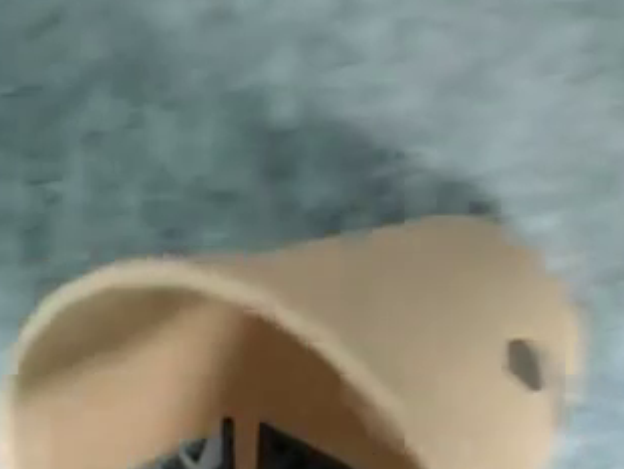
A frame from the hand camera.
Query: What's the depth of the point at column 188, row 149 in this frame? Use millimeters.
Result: 184 mm.
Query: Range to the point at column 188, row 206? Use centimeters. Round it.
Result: 19 cm.
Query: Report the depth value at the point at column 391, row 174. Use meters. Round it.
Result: 0.19 m.
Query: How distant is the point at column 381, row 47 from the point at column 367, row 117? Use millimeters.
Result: 14 mm.
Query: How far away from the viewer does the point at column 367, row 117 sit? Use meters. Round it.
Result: 0.18 m.
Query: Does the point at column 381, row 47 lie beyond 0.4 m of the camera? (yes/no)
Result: No.
